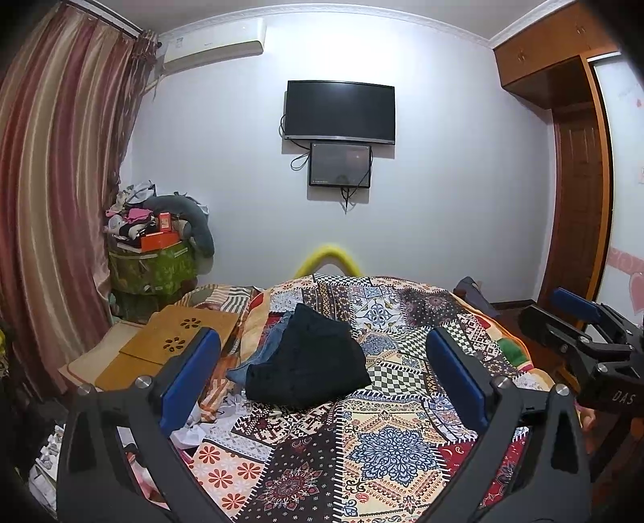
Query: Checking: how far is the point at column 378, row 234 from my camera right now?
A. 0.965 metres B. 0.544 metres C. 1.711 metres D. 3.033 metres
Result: C
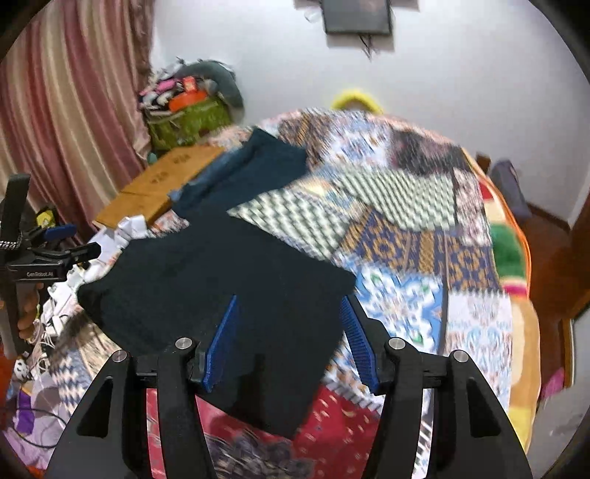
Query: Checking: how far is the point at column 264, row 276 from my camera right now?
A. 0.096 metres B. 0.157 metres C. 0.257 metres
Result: C
